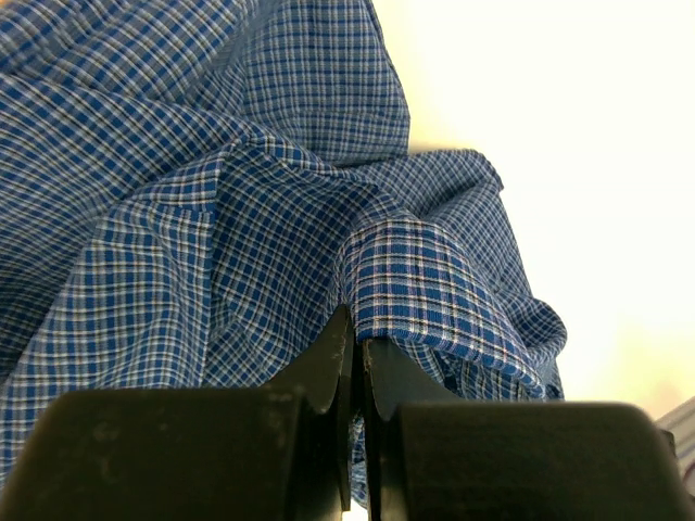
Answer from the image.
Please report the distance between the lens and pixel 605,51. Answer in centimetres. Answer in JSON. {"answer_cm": 41.7}
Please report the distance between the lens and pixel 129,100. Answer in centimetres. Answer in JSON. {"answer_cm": 19.0}
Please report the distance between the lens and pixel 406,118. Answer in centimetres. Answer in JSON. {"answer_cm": 29.8}
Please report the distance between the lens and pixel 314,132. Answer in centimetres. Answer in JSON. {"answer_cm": 28.3}
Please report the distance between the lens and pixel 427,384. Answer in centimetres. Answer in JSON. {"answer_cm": 8.1}
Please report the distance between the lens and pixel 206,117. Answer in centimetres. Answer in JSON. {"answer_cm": 20.0}
